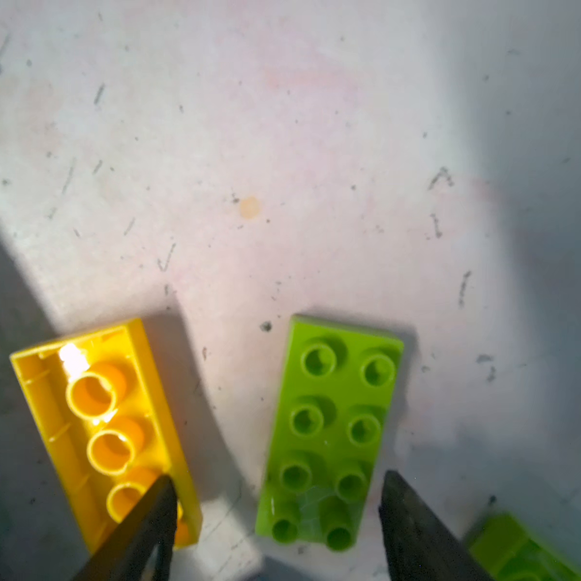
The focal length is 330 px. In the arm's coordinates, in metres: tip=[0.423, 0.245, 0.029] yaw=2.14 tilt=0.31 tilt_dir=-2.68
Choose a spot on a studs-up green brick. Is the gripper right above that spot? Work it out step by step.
Studs-up green brick: pixel (344, 361)
Going straight down, the gripper lands at: (267, 488)
Gap right in the image ≈ 0.020 m
Gap up in the image ≈ 0.036 m
Image right, in the arm's axes = (cos(yaw), sin(yaw)) = (cos(2.14), sin(2.14)) = (-0.539, 0.842)
Image up, in the arm's axes = (-sin(yaw), cos(yaw)) = (-0.842, -0.539)
Move = gap right × image right + gap up × image up = 0.020 × (-0.539, 0.842) + 0.036 × (-0.842, -0.539) = (-0.041, -0.003) m
New position = tip + move = (0.423, 0.245) + (-0.041, -0.003) = (0.382, 0.242) m
Length of the move = √((-0.041)² + (-0.003)²) = 0.041 m
Lined up (within 0.02 m)? 0.041 ≥ 0.02, so no
